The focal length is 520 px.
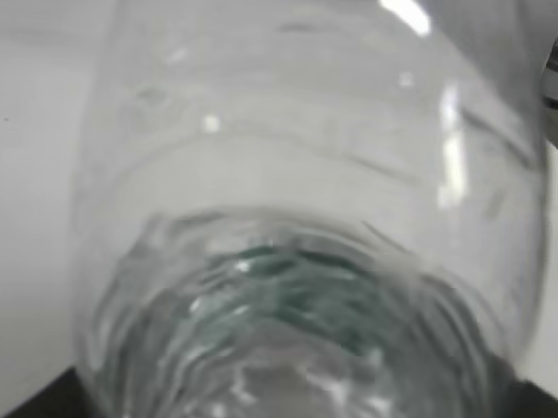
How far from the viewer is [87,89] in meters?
0.326

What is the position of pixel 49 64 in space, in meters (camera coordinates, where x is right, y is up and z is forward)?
(-0.153, 0.097, 0.346)

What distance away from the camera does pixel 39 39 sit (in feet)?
1.227

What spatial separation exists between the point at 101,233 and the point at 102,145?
7.0 centimetres

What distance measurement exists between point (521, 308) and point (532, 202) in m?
0.090

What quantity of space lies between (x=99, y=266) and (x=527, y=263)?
0.638 feet

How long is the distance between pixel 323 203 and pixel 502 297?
3.52 inches

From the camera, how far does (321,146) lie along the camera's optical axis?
30.0 cm

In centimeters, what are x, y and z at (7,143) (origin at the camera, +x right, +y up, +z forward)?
(-14.0, 3.4, 26.9)

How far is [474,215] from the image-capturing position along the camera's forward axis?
10.71 inches

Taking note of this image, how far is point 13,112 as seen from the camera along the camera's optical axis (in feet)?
0.960

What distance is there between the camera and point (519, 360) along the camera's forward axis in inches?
8.22

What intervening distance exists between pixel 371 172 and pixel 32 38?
0.870 ft

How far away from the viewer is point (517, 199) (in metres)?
0.293

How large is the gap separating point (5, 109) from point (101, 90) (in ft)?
0.180

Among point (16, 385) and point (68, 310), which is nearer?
point (16, 385)

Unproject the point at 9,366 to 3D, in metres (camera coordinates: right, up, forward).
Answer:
(-0.087, -0.051, 0.172)

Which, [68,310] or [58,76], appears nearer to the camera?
[68,310]

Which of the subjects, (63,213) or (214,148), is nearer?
(63,213)

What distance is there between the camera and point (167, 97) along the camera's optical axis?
0.321 meters

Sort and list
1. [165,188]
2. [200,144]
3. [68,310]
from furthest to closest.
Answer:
[200,144], [165,188], [68,310]

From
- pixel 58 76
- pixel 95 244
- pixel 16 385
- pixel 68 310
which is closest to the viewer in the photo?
pixel 16 385

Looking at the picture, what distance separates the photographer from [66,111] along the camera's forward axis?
0.302m
